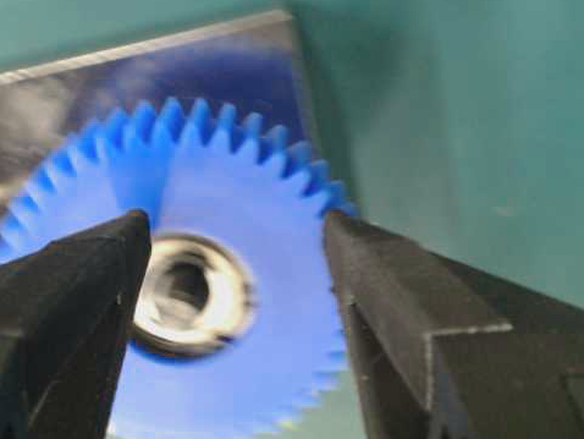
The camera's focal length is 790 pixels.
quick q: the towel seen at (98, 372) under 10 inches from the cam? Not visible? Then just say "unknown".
unknown
